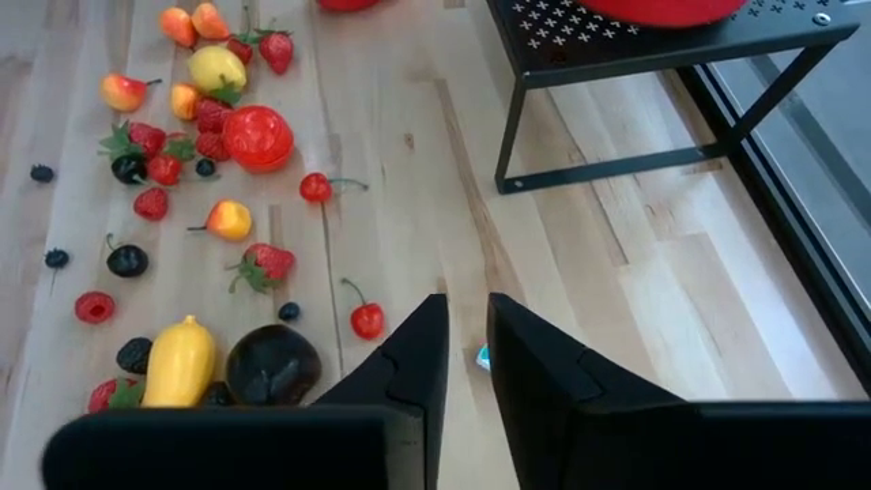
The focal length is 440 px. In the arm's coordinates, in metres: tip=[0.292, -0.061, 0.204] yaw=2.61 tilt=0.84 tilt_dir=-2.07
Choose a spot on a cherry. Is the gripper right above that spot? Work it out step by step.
Cherry: pixel (368, 315)
Spot straight below the gripper: (459, 416)
Gap right in the image ≈ -0.061 m
Gap up in the image ≈ 0.065 m
Image right, in the arm's axes = (cos(yaw), sin(yaw)) = (cos(2.61), sin(2.61)) = (-0.862, 0.507)
Image up, in the arm's axes = (-sin(yaw), cos(yaw)) = (-0.507, -0.862)
Move = gap right × image right + gap up × image up = -0.061 × (-0.862, 0.507) + 0.065 × (-0.507, -0.862) = (0.020, -0.087) m
Target = tip + move = (0.292, -0.061) + (0.020, -0.087) = (0.312, -0.148) m
Length of the move = √(0.020² + (-0.087)²) = 0.089 m
Lined up (within 0.02 m)? 0.089 ≥ 0.02, so no
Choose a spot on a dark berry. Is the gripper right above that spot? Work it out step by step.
Dark berry: pixel (131, 358)
Spot straight below the gripper: (459, 416)
Gap right in the image ≈ -0.219 m
Gap up in the image ≈ 0.033 m
Image right, in the arm's axes = (cos(yaw), sin(yaw)) = (cos(2.61), sin(2.61)) = (-0.862, 0.507)
Image up, in the arm's axes = (-sin(yaw), cos(yaw)) = (-0.507, -0.862)
Move = gap right × image right + gap up × image up = -0.219 × (-0.862, 0.507) + 0.033 × (-0.507, -0.862) = (0.172, -0.139) m
Target = tip + move = (0.292, -0.061) + (0.172, -0.139) = (0.464, -0.200) m
Length of the move = √(0.172² + (-0.139)²) = 0.221 m
Lined up (within 0.02 m)? 0.221 ≥ 0.02, so no
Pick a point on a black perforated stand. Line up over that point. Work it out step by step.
Black perforated stand: pixel (569, 46)
Spot straight below the gripper: (459, 416)
Gap right in the image ≈ 0.068 m
Gap up in the image ≈ 0.188 m
Image right, in the arm's axes = (cos(yaw), sin(yaw)) = (cos(2.61), sin(2.61)) = (-0.862, 0.507)
Image up, in the arm's axes = (-sin(yaw), cos(yaw)) = (-0.507, -0.862)
Move = gap right × image right + gap up × image up = 0.068 × (-0.862, 0.507) + 0.188 × (-0.507, -0.862) = (-0.154, -0.128) m
Target = tip + move = (0.292, -0.061) + (-0.154, -0.128) = (0.138, -0.189) m
Length of the move = √((-0.154)² + (-0.128)²) = 0.200 m
Lined up before the move (within 0.02 m)? 0.200 ≥ 0.02, so no
